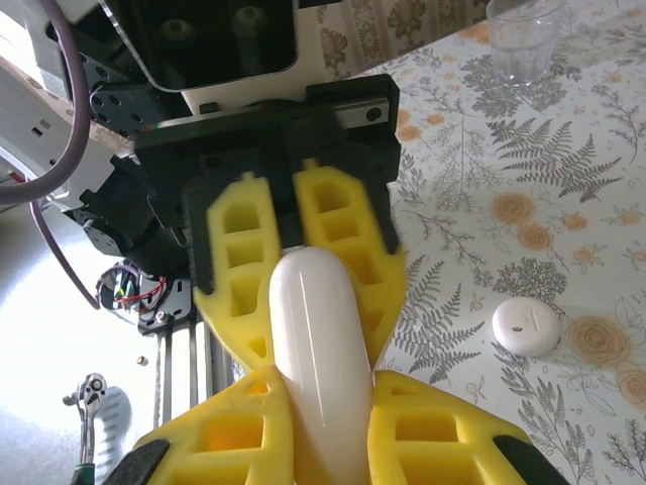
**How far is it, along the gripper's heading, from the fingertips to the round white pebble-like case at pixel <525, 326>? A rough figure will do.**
About 18 cm.

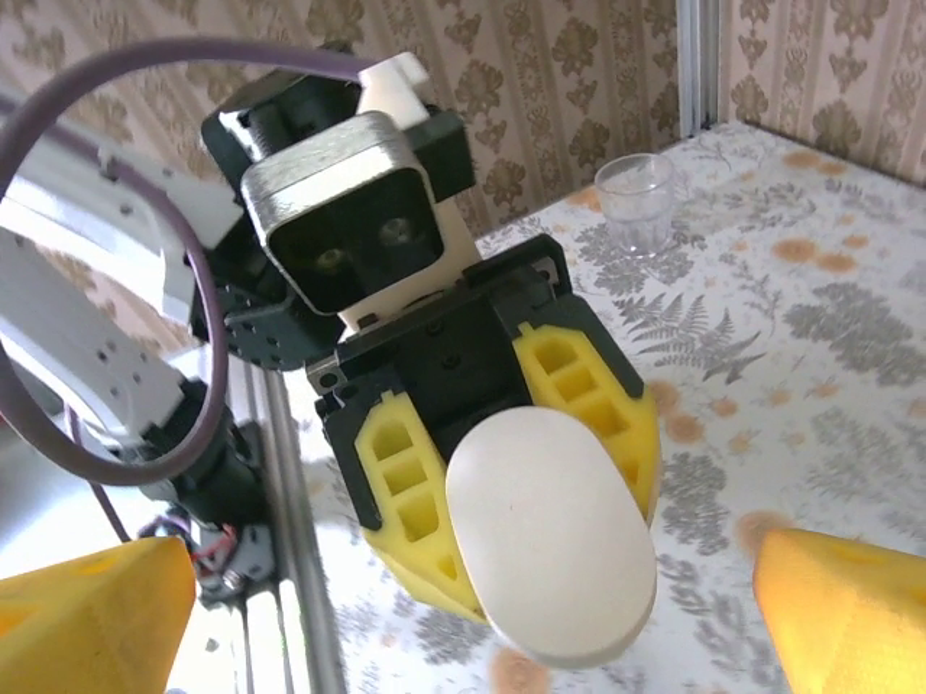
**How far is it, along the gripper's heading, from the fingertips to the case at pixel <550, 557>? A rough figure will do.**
About 2 cm.

